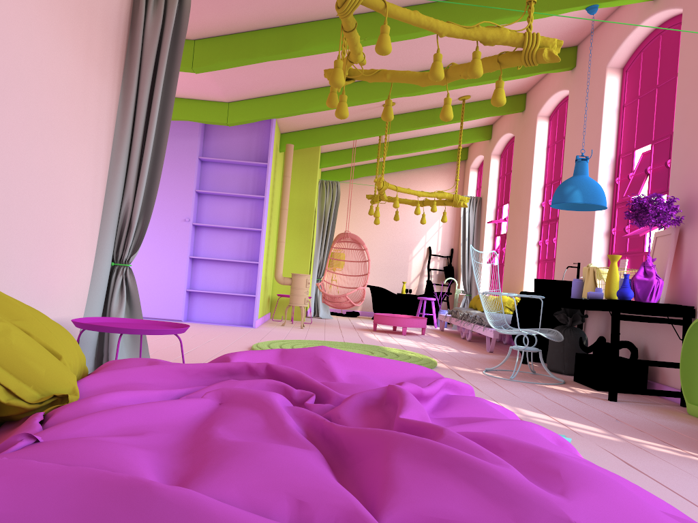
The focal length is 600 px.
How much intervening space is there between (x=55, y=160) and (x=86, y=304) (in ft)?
3.20

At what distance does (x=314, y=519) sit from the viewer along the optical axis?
42.4 inches

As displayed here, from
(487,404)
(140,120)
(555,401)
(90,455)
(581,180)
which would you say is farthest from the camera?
(581,180)

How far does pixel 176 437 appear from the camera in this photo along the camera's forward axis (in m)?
1.47

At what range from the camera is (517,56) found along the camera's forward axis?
3965mm

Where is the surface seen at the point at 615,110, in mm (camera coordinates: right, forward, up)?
(3101, 7025, 1836)

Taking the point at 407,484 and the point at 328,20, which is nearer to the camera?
the point at 407,484

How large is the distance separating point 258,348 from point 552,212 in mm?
5183

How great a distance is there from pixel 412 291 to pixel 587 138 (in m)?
7.18

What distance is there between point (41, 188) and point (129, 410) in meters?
1.98

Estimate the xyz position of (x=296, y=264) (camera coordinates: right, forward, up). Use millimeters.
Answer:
(-927, 10741, 70)

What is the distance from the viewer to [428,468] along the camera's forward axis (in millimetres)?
1212

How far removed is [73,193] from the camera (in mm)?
3411

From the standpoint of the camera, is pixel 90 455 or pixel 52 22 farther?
pixel 52 22

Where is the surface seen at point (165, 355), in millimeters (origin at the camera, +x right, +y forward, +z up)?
(-1586, 5237, -752)

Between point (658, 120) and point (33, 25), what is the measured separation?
227 inches

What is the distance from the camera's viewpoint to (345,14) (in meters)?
3.62

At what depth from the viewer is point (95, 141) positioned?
3654mm

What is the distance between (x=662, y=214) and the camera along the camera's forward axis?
5.04m

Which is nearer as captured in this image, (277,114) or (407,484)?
(407,484)

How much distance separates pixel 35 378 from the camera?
1.66m

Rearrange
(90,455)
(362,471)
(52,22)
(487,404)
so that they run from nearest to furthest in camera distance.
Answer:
(90,455), (362,471), (487,404), (52,22)

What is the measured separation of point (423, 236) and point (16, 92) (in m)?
11.8
